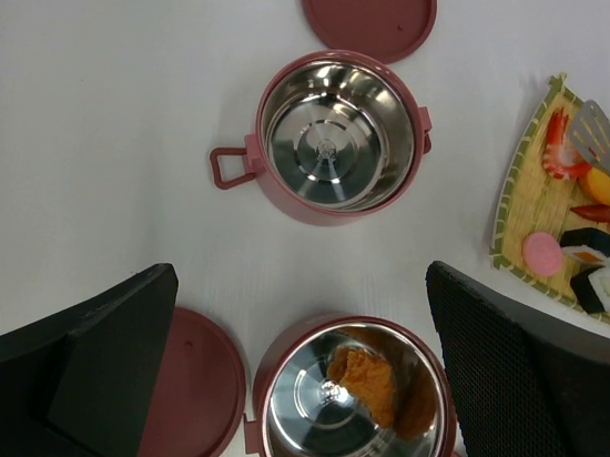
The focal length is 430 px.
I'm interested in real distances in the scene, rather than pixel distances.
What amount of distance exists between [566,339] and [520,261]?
0.386 meters

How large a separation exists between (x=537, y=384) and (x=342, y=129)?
1.185ft

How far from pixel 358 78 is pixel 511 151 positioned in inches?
7.63

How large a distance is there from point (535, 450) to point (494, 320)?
27 millimetres

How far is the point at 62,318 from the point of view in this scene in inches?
3.76

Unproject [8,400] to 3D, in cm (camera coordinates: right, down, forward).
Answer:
(-4.6, 2.7, 6.6)

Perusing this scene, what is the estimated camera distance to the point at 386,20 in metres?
0.448

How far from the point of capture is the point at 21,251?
36.1 cm

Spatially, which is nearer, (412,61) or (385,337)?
(385,337)

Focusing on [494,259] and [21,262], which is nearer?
[21,262]

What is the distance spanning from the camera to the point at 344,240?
0.415 meters

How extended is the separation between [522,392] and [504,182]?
0.402m

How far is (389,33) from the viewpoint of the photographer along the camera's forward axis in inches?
17.61

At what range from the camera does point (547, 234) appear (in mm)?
440

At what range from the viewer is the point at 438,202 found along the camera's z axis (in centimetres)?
43.8

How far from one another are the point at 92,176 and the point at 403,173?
0.274 meters

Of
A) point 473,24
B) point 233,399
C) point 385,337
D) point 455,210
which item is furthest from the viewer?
point 473,24

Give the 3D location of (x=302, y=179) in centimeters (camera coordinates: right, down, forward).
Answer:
(-0.3, -4.7, 40.9)

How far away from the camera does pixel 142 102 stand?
39.5cm

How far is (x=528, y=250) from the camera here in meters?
0.431

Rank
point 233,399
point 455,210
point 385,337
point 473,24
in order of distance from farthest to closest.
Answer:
point 473,24 → point 455,210 → point 233,399 → point 385,337

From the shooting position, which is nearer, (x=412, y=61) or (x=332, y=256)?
(x=332, y=256)

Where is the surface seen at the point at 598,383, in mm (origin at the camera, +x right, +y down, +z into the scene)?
(43, 23, 64)
